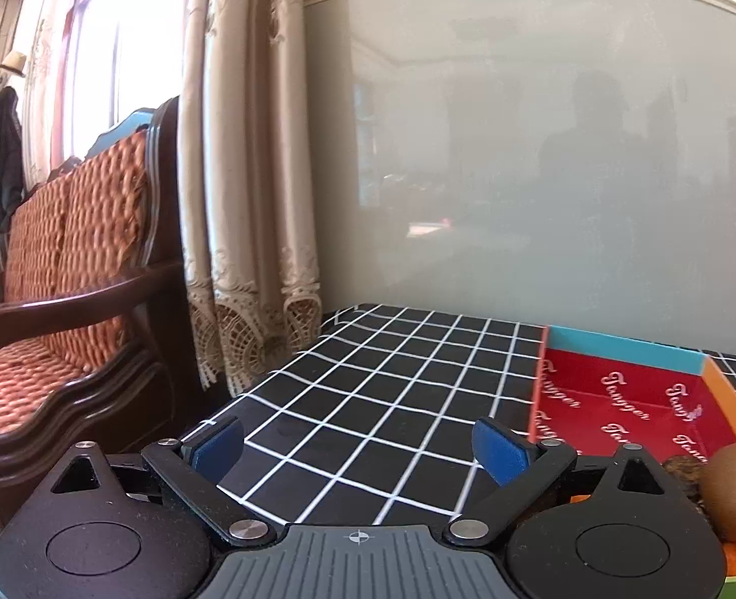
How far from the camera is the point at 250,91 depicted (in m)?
0.479

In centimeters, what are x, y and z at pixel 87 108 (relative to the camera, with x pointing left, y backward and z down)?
(113.3, -106.9, -81.7)

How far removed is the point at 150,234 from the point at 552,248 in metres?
0.645

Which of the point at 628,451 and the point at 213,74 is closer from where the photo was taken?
the point at 628,451

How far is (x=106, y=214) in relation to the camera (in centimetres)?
61.7

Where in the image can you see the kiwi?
(734, 491)

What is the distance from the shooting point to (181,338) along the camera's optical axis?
60.0 cm

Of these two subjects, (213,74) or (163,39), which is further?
(163,39)

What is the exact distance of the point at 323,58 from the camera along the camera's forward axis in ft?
1.741

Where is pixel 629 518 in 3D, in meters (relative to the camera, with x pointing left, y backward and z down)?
(-0.053, -0.051, 0.042)

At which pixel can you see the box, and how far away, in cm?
(626, 400), 26.7 cm

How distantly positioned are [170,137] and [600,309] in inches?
29.03

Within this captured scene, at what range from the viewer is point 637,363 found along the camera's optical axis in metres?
0.261

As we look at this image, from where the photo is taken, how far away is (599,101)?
380 mm

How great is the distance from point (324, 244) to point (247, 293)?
16.1cm

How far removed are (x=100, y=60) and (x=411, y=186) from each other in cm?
139.3

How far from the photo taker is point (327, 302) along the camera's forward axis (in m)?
0.645

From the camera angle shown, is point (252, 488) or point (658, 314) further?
point (658, 314)

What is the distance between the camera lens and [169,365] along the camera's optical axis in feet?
1.944
